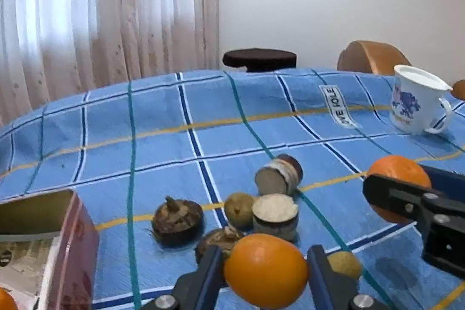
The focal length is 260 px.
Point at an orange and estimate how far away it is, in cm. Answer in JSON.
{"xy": [266, 268], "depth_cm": 10.6}
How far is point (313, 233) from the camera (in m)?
0.203
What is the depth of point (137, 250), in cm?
17.7
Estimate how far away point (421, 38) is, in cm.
190.2
